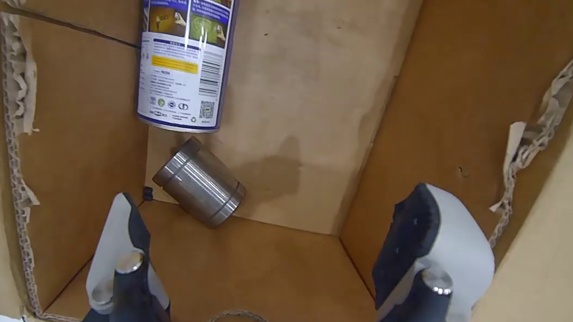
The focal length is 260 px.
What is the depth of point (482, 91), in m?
0.144
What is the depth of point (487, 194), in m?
0.132
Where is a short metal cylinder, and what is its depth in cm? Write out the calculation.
Position in the image: (200, 190)
Edge pixels: (171, 156), (232, 213)
Span in pixels = √((232 − 171)² + (213 − 156)²) = 83 px
True span ≈ 6.9 cm
Depth = focal length × true span / span in pixels = 260 × 6.9 / 83 = 21.6 cm
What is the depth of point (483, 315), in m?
0.134
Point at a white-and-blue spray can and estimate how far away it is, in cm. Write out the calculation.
Position in the image: (185, 23)
Edge pixels: (143, 9), (233, 19)
Span in pixels = √((233 − 143)² + (19 − 9)²) = 91 px
True span ≈ 5.8 cm
Depth = focal length × true span / span in pixels = 260 × 5.8 / 91 = 16.6 cm
